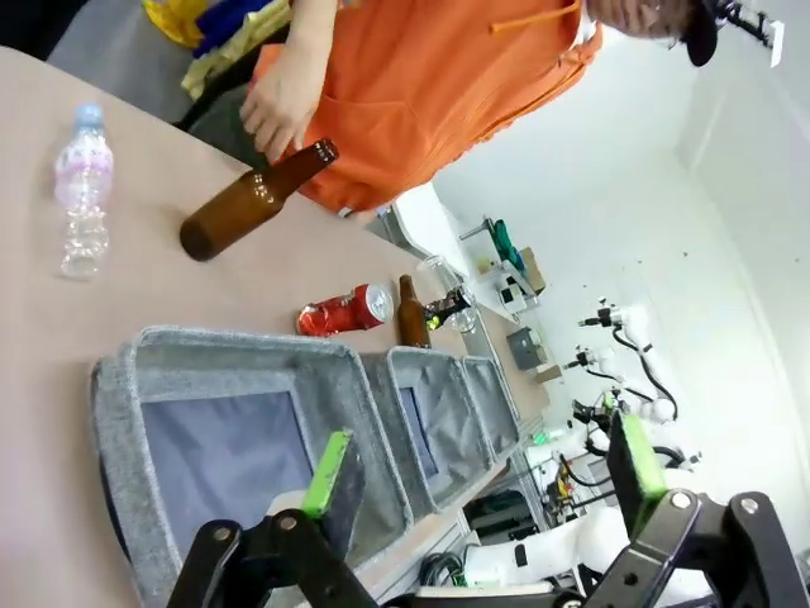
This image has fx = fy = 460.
Question: Which side of centre, left or right, is the only one the brown bottle @ (255, 199) is absent from?
Answer: right

Question: Would the NumPy slice img[:, :img.shape[1] // 2] include the brown bottle @ (255, 199)?
Answer: yes

